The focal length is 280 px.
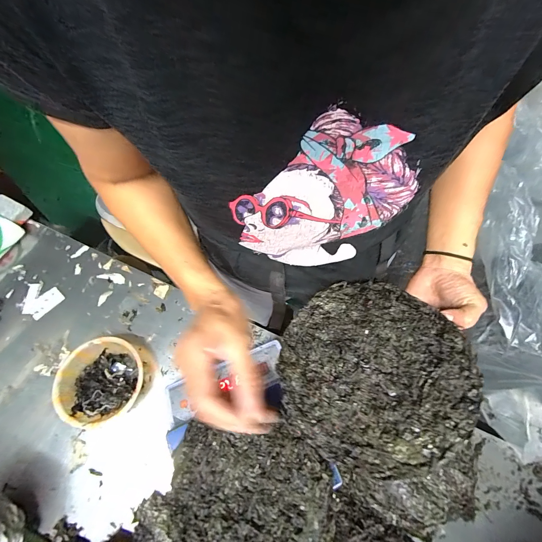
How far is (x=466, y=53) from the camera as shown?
16.6cm

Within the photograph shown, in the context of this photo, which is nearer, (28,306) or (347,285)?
(347,285)

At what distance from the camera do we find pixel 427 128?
0.654 ft

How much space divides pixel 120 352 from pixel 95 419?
14.3 centimetres

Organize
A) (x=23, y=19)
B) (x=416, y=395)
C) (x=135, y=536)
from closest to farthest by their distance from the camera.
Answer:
(x=23, y=19)
(x=416, y=395)
(x=135, y=536)

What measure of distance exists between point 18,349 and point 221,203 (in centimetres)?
78.7

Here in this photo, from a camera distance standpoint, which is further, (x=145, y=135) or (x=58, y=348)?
(x=58, y=348)

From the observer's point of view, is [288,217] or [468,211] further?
[468,211]

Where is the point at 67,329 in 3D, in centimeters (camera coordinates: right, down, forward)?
(-52.9, 15.1, 73.1)

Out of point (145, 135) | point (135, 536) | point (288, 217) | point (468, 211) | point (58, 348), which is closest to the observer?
point (145, 135)

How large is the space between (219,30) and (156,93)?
5.1 centimetres

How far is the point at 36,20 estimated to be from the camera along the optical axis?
14.3cm

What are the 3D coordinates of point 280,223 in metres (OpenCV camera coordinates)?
(0.009, -0.043, 0.256)

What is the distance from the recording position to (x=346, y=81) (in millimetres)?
172

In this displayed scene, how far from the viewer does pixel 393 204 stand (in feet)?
0.822

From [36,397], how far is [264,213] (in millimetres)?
786

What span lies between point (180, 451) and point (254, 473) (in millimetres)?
132

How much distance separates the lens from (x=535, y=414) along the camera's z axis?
0.630 metres

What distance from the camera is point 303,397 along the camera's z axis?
32.5cm

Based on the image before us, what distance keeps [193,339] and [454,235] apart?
1.194 feet

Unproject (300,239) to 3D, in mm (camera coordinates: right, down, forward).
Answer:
(29, -31, 282)

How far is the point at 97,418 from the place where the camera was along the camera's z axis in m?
0.604

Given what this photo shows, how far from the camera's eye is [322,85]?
6.76 inches
